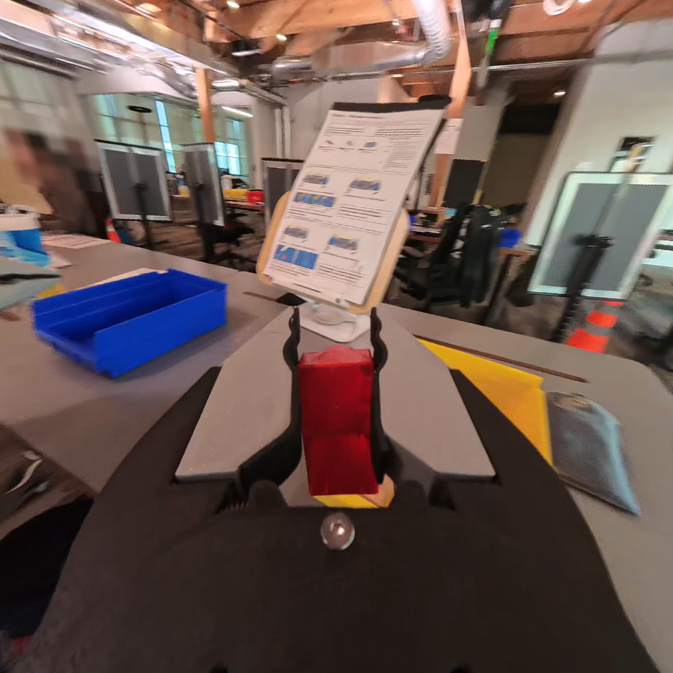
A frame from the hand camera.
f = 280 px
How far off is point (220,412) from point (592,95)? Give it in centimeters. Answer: 748.8 cm.
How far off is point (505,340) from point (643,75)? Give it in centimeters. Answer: 696.5 cm.
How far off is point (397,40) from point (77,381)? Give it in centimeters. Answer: 641.9 cm.
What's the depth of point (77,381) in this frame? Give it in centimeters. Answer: 49.7 cm.
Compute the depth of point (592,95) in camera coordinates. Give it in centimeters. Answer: 469.8 cm.
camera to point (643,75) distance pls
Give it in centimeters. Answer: 438.5 cm.
